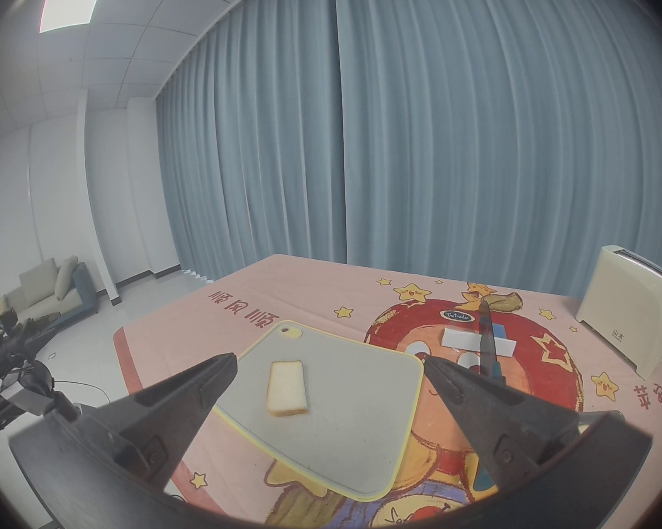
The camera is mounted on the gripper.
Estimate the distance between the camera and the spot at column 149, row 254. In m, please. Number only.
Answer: 2.497
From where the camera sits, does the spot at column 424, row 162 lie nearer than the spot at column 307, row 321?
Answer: no
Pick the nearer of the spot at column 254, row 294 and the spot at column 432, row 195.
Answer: spot at column 254, row 294
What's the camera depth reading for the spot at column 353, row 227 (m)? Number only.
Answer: 1.068
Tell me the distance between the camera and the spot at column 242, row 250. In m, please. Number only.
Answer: 1.726
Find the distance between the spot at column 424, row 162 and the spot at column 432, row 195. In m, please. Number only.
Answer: 0.160
